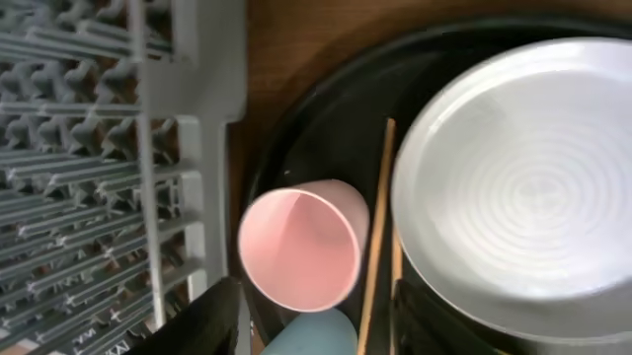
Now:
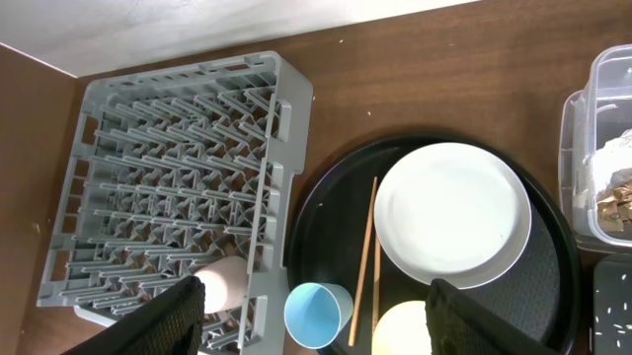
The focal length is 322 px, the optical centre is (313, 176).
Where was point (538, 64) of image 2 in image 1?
out of view
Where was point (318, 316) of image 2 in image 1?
out of view
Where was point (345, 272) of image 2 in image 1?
hidden
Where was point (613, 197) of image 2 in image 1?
out of view
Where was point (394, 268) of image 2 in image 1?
[427, 286]
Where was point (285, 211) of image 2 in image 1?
[221, 197]
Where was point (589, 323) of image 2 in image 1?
out of view
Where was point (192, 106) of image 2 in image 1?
out of view
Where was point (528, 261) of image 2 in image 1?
out of view
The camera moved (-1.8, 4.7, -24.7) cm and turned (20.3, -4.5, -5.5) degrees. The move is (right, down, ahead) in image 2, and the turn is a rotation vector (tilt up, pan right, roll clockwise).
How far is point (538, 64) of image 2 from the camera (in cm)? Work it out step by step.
In image 1: out of view, so can't triangulate
Depth ≈ 41.8 cm
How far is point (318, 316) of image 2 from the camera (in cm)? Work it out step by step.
In image 1: out of view, so can't triangulate
Depth ≈ 42.4 cm
